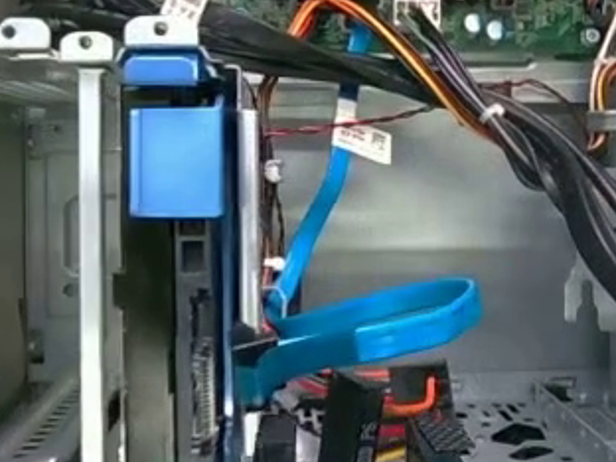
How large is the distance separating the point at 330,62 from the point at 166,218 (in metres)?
0.104

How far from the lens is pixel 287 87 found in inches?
13.10

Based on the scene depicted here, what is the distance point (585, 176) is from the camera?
25.5 cm

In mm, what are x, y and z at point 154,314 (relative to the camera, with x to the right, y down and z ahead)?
(-37, 20, 194)

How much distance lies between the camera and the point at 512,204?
0.350 metres

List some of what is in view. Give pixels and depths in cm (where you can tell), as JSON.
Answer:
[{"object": "disk", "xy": [202, 348], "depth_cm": 19.6}, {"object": "blue cable", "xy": [370, 328]}]

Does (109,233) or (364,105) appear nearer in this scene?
(109,233)

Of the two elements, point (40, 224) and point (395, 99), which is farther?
point (40, 224)

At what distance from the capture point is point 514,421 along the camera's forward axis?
322mm

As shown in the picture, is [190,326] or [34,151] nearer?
[190,326]

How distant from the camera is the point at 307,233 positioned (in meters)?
0.278

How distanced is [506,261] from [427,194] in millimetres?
46

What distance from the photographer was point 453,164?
349 mm

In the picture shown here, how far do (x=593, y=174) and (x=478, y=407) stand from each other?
0.124 m

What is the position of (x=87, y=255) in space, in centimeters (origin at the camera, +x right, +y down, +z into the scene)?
(-5.3, 0.6, 19.0)

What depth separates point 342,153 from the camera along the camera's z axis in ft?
0.911

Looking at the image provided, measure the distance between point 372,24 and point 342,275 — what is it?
0.117 m

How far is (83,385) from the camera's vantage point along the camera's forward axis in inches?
7.60
